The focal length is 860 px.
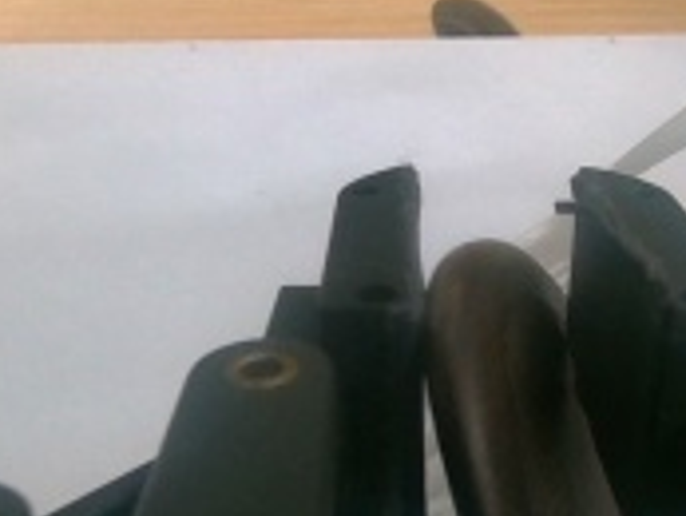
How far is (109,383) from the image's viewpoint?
0.20 m

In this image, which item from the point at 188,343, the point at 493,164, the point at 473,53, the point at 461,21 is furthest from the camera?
the point at 461,21

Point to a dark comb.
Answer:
(533, 506)

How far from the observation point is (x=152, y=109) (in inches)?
9.64

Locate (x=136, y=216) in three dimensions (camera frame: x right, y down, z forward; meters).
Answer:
(-0.051, -0.010, 0.225)

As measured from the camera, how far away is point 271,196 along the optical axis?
0.810 ft

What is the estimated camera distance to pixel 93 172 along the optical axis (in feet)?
0.74

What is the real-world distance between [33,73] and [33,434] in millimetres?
98

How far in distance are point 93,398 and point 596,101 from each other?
235 mm

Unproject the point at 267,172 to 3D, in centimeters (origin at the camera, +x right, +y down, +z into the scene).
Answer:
(-2.0, -2.4, 25.0)

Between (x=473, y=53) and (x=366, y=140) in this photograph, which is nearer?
(x=366, y=140)

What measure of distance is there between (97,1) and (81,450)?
15.4 cm

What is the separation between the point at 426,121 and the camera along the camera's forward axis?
29.2cm

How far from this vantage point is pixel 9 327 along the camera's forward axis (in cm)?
19.6

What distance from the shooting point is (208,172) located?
0.791ft

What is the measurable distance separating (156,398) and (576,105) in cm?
21.2

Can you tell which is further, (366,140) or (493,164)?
(493,164)

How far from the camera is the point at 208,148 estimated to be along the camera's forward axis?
24.5 cm
